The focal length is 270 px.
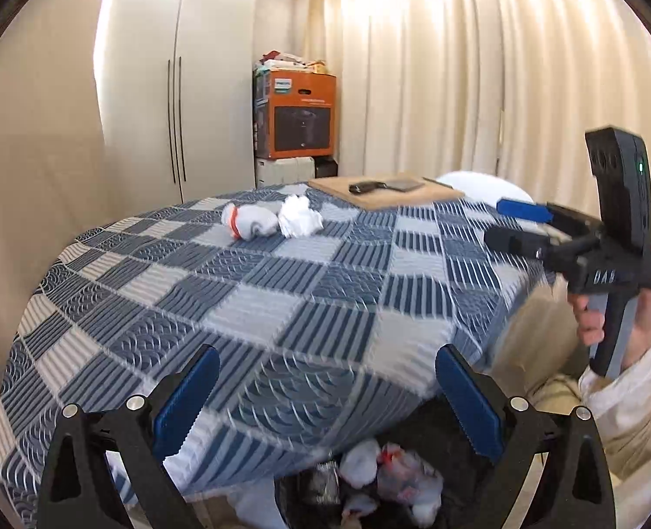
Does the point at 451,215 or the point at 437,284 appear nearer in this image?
the point at 437,284

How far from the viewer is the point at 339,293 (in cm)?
27.4

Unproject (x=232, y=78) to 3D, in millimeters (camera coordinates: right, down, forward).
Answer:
(-568, -1143, 1287)

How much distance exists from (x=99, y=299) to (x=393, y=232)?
0.44m

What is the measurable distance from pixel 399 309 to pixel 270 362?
131 millimetres

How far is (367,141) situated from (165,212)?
44.69 inches

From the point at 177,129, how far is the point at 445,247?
5.135 ft

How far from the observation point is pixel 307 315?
24.4 centimetres

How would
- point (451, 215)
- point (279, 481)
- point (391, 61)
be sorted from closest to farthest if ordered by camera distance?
point (279, 481) < point (451, 215) < point (391, 61)

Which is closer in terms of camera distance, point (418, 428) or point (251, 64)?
point (418, 428)

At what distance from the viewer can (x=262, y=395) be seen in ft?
0.54

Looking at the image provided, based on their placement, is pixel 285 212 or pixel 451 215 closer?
pixel 285 212

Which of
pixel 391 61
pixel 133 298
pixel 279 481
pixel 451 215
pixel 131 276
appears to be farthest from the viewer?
pixel 391 61

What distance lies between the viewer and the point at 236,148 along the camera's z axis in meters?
1.52

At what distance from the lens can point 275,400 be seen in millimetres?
162

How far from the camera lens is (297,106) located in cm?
134.9

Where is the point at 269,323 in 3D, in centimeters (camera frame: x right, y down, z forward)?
(-5.0, 5.2, 23.1)

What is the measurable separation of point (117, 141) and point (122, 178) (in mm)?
223

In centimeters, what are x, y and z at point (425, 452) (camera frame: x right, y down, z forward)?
(14.9, 27.7, 30.4)

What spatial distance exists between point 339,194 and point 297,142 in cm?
106.3

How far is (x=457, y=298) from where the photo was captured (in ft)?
0.87

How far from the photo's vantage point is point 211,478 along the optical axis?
11.8cm

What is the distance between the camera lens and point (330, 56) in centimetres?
135.8
